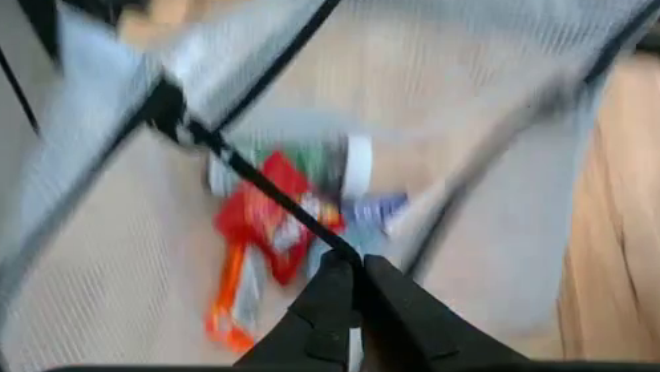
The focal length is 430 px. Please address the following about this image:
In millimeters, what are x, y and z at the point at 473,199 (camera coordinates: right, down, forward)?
(117, 12, 355)

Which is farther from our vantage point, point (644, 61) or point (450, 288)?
point (644, 61)

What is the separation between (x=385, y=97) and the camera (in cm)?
36.2

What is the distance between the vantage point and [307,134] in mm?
321

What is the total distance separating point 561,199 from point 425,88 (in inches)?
5.86

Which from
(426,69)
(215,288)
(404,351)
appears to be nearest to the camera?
(404,351)

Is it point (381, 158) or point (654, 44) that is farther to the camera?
point (654, 44)

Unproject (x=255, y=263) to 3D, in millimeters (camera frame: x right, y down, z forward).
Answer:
(-51, 53, 291)

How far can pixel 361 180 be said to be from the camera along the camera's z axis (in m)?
0.311

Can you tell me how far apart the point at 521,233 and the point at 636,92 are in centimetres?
23.1

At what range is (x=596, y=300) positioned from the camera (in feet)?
1.128

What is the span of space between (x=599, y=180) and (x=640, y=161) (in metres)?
0.055

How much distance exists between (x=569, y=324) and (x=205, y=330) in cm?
27.2

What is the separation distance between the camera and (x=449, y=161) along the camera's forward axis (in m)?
0.360

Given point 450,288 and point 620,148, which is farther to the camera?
point 620,148

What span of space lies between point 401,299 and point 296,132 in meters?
0.255

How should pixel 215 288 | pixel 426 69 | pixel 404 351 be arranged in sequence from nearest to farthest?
pixel 404 351 < pixel 215 288 < pixel 426 69

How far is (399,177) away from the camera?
13.48 inches

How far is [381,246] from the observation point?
1.031 ft

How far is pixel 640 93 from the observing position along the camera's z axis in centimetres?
45.1

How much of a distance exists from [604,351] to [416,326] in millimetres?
341

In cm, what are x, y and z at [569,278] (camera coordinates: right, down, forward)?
(19.2, 7.4, 34.8)

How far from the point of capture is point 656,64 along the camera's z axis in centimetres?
47.3
